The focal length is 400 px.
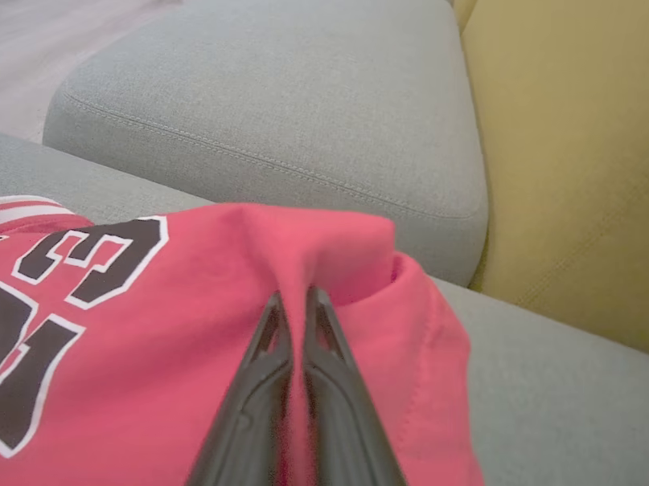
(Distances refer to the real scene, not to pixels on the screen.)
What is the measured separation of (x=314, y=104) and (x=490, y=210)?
267 mm

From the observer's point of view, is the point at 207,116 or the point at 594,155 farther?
the point at 207,116

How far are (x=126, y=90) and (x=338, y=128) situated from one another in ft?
0.810

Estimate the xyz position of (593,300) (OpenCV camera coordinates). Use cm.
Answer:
(26.2, 5.6, 40.0)

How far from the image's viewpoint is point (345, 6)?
810 millimetres

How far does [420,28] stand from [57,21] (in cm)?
125.8

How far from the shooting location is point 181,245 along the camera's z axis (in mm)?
137

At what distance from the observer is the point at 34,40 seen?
119.6 cm

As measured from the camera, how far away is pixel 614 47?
0.415 metres

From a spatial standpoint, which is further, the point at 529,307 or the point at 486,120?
the point at 486,120

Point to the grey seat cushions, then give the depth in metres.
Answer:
[293, 92], 0.498 metres

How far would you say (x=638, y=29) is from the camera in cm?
38.5

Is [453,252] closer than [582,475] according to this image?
No

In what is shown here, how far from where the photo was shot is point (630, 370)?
0.987ft

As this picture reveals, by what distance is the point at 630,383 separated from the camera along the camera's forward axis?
287 mm

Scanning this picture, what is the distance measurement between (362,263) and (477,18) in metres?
1.184

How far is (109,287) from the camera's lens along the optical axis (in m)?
0.133

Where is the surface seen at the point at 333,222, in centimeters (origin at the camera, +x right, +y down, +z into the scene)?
(0.3, -0.7, 13.0)

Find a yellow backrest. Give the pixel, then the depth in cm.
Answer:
(647, 134), 33.6 cm
